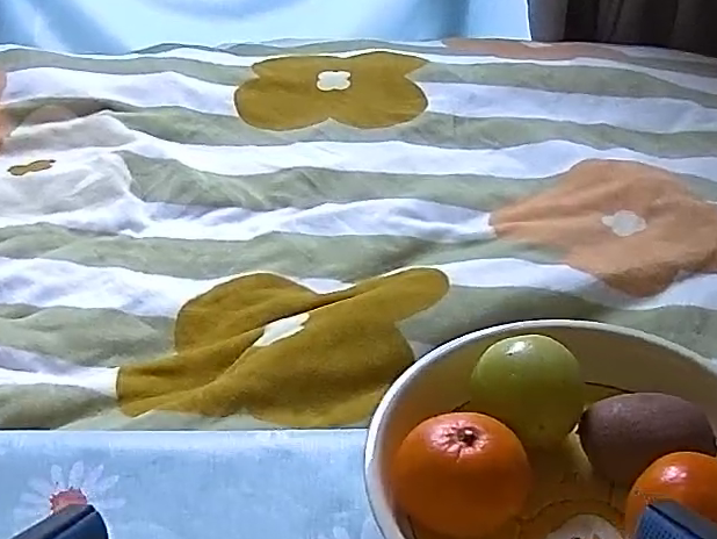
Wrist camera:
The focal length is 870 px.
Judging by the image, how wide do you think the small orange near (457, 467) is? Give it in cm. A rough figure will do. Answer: 6 cm.
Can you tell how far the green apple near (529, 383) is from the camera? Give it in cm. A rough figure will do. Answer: 39 cm.
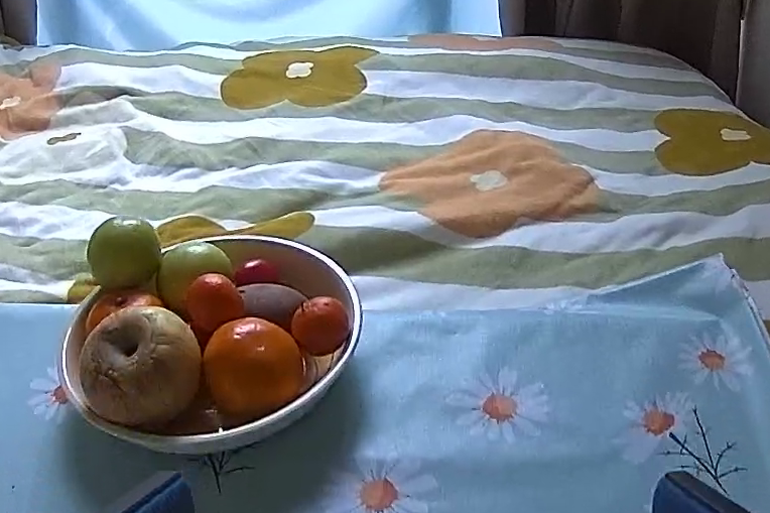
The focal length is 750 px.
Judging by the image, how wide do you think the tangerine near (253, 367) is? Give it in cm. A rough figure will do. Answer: 6 cm.
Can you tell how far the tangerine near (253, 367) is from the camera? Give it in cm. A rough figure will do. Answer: 42 cm.
